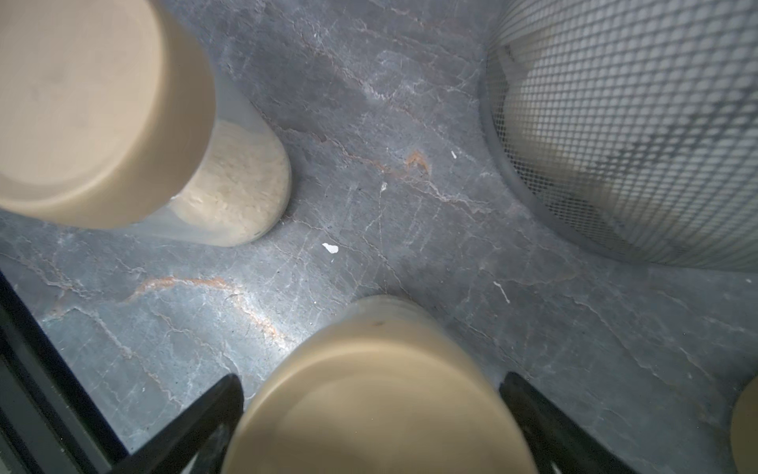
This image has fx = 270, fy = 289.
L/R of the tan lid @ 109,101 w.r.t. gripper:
left
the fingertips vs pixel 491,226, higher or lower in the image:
lower
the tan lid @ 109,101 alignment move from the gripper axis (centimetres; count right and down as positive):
[-8, -9]
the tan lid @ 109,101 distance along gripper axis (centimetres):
3
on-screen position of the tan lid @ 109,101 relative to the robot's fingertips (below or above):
above
